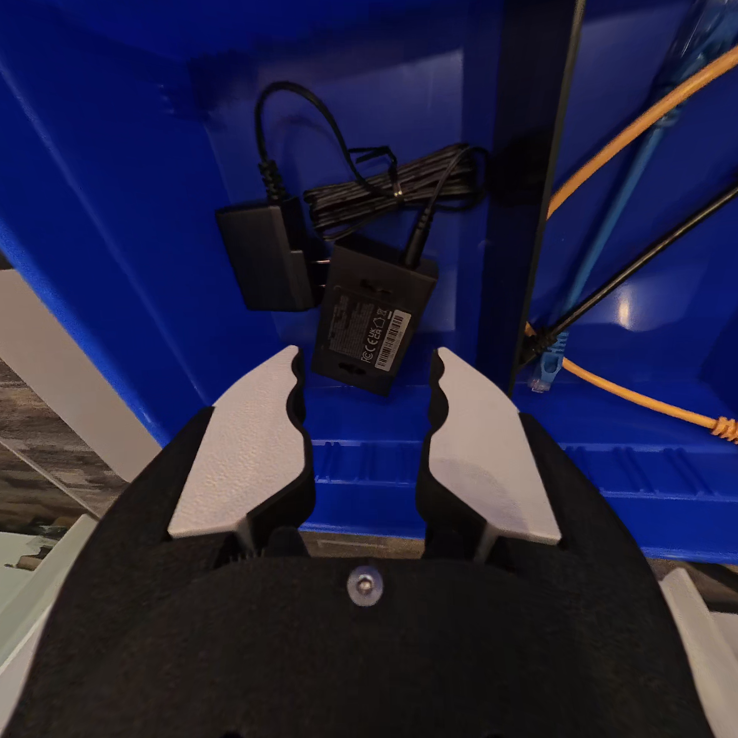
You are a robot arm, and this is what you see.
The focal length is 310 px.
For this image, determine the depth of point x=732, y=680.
Roughly 1397 millimeters.
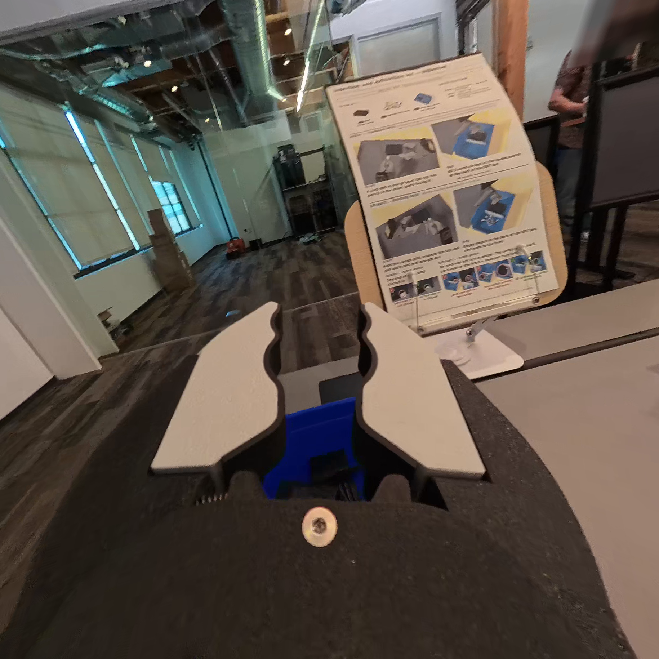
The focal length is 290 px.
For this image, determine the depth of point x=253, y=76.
Roughly 4590 millimeters.
